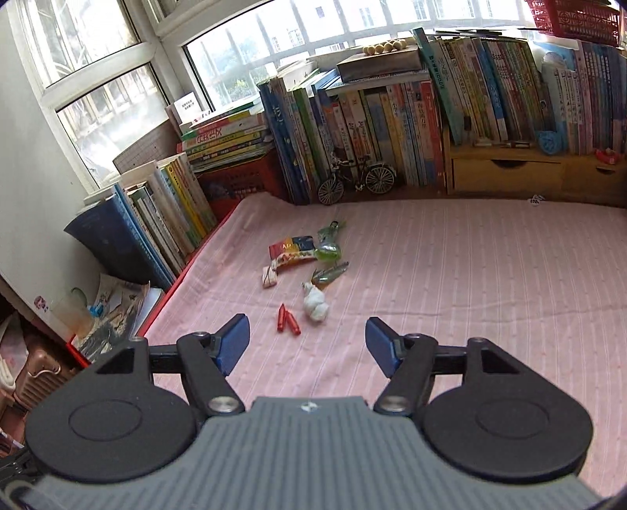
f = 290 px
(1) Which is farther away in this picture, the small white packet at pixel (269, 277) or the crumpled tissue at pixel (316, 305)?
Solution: Probably the small white packet.
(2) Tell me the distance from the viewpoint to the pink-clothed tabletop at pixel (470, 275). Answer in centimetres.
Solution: I'd say 38.4 centimetres.
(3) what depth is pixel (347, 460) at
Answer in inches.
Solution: Depth: 1.6 inches.
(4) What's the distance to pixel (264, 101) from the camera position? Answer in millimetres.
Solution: The camera is 532 millimetres from pixel (264, 101).
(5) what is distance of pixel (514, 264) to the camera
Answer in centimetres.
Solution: It's 36.4 centimetres away.
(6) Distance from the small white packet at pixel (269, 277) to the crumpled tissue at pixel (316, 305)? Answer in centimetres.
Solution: Looks like 12.5 centimetres.
